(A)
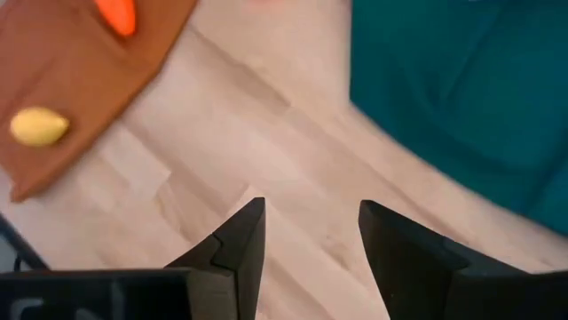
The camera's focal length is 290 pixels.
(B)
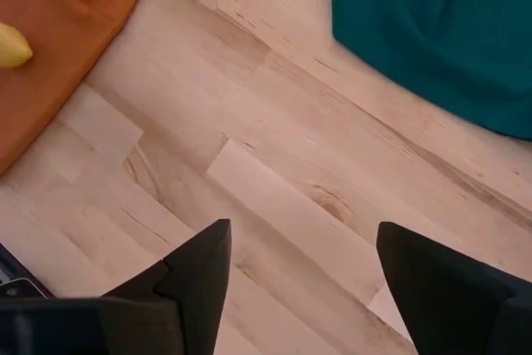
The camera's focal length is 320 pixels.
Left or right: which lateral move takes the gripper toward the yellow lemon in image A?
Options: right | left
left
